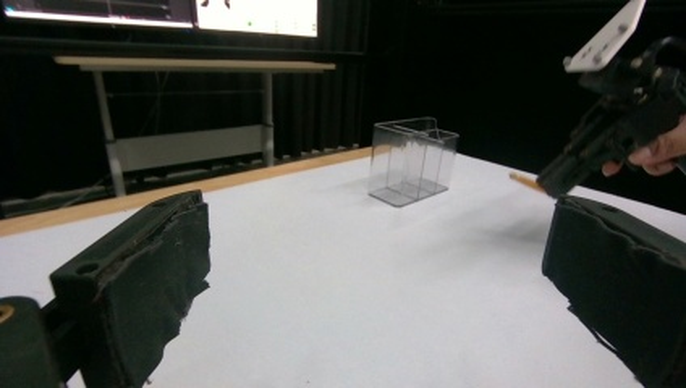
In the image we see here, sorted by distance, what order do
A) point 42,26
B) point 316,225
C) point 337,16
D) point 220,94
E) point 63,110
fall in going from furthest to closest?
point 337,16 → point 220,94 → point 63,110 → point 42,26 → point 316,225

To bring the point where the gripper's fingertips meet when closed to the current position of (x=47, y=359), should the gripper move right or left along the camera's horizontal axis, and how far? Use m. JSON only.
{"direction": "left", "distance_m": 0.049}

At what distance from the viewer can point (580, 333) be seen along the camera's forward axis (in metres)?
0.274

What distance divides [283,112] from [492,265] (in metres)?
2.341

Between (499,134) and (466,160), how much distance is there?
45.5cm

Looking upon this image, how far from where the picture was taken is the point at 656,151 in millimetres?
309

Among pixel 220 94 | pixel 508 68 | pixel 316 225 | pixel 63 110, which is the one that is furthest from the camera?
pixel 220 94

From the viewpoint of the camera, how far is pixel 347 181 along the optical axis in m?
0.556

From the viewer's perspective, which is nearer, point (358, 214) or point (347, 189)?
point (358, 214)

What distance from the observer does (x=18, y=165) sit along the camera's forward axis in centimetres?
171.8

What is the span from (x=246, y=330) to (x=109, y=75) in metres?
2.088

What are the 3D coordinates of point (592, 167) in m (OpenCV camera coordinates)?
(0.241, -0.026, 0.337)

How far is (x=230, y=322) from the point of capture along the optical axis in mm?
261

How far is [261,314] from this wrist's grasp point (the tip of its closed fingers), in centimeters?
19.3

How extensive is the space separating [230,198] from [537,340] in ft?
1.238

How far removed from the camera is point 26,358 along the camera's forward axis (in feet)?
0.151

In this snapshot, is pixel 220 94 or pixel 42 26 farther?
pixel 220 94

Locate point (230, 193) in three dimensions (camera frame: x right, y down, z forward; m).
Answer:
(-0.156, -0.002, 0.485)

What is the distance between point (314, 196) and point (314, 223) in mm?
82

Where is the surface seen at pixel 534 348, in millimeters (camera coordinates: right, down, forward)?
(141, 113, 257)

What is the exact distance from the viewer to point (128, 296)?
60 mm

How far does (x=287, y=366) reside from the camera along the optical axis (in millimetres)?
228

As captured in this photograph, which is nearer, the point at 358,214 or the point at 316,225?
the point at 316,225

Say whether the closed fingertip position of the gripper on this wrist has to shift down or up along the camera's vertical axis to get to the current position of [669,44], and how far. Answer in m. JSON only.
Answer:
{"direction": "up", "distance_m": 0.128}

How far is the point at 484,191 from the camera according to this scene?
0.555 m

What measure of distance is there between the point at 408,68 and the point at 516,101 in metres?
0.465

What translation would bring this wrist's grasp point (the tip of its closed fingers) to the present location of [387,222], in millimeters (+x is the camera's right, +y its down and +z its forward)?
(45, 27, 319)
